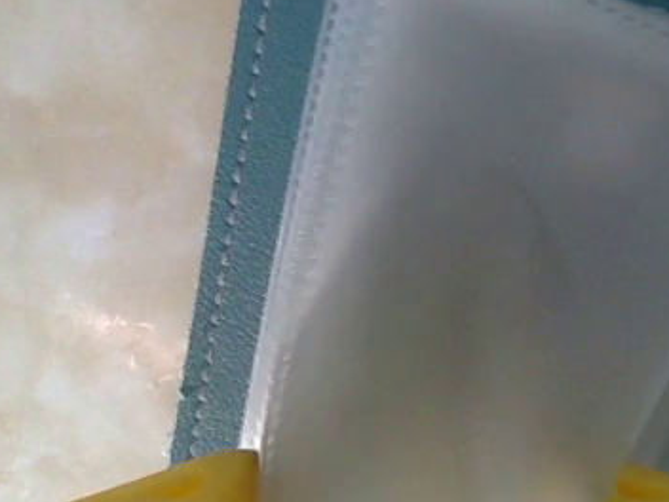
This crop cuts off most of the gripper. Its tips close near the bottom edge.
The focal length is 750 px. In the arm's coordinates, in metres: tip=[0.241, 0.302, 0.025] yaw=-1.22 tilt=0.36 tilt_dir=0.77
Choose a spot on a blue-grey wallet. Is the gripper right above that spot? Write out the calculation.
Blue-grey wallet: pixel (225, 312)
Where the gripper would land: (410, 488)
Offset right in the image ≈ -0.028 m
Offset up in the image ≈ 0.018 m
Image right, in the arm's axes = (cos(yaw), sin(yaw)) = (cos(-1.22), sin(-1.22)) = (0.344, -0.939)
Image up, in the arm's axes = (-sin(yaw), cos(yaw)) = (0.939, 0.344)
Move = offset right · image right + offset up · image up = -0.028 · (0.344, -0.939) + 0.018 · (0.939, 0.344) = (0.007, 0.032) m
New position = tip + move = (0.241, 0.302) + (0.007, 0.032) = (0.248, 0.334) m
Distance to move = √(0.007² + 0.032²) = 0.033 m
Lined up (within 0.02 m)? 0.033 ≥ 0.02, so no
